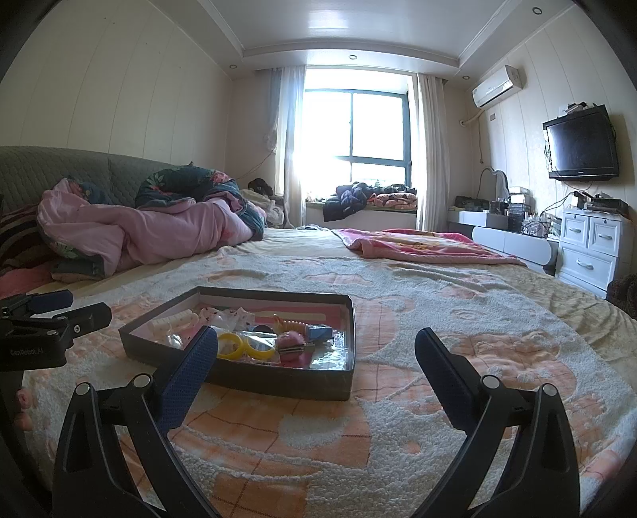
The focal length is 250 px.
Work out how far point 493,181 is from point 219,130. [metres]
3.424

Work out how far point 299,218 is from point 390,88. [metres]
2.474

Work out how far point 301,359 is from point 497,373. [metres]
0.245

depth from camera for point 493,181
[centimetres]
221.1

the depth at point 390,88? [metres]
2.862

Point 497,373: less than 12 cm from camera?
No

